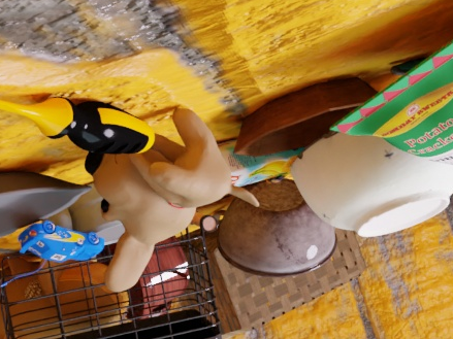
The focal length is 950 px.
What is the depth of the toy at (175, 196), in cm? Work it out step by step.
Opposite edges: (106, 286), (250, 192)
True size ≈ 12.3 cm
Size in pixels = √((250 − 106)² + (286 − 192)²) = 172 px
Distance from the camera = focal length × true size / size in pixels = 950 × 12.3 / 172 = 67.9 cm
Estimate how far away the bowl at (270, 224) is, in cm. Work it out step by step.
Opposite edges: (216, 233), (336, 233)
True size ≈ 14.3 cm
Size in pixels = 336 − 216 = 120 px
Distance from the camera = focal length × true size / size in pixels = 950 × 14.3 / 120 = 113.2 cm
